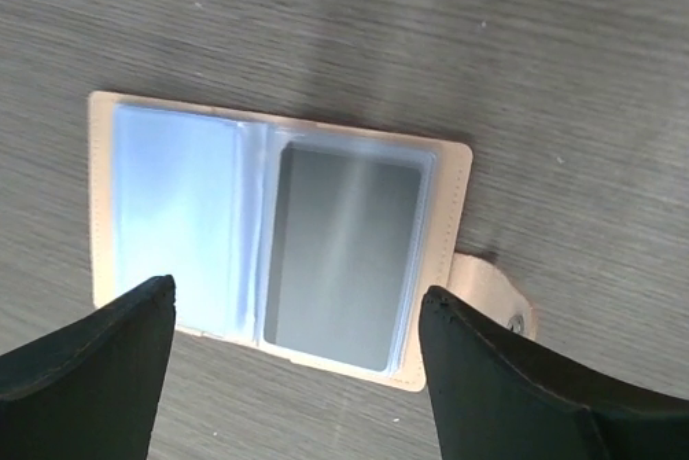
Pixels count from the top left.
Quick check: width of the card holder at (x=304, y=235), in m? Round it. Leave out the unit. 0.10
